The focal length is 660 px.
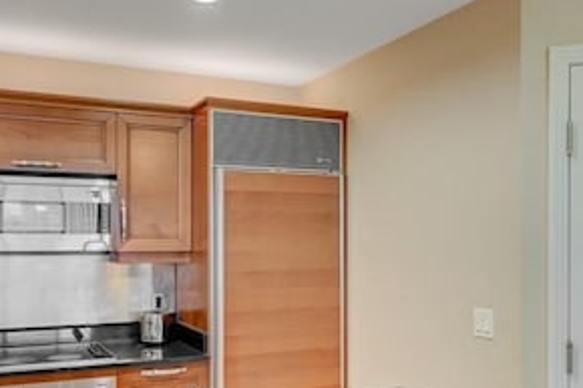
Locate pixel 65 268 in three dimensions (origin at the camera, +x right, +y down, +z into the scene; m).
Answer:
(-1.28, 0.43, 3.71)

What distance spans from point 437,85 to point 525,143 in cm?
64

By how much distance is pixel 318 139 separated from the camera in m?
3.74

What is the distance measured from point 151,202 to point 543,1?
2.18 meters

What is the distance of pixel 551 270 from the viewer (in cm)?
247

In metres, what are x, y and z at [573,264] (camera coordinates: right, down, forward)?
(1.07, 0.27, 2.45)

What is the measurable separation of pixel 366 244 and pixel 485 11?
135 centimetres

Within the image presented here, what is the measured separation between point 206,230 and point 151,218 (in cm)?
35

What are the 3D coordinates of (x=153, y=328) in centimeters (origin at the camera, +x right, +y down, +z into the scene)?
(-80, 78, 375)

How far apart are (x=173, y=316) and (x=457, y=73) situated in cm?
216

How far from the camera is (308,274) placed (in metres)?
3.62

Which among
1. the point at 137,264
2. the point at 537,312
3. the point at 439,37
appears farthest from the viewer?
the point at 137,264

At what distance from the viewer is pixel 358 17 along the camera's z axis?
3077 mm

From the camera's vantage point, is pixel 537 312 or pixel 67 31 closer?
pixel 537 312

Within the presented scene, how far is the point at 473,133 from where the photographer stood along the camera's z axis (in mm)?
2829

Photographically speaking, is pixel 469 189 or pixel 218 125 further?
pixel 218 125

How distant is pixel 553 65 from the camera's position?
8.26 feet

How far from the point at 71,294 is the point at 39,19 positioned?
150 centimetres

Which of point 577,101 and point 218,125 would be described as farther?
point 218,125

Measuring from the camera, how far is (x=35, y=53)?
3647 mm

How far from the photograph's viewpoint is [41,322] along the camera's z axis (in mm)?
3633

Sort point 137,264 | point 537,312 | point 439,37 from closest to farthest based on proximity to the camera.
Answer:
point 537,312, point 439,37, point 137,264

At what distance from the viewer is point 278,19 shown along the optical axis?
310 centimetres
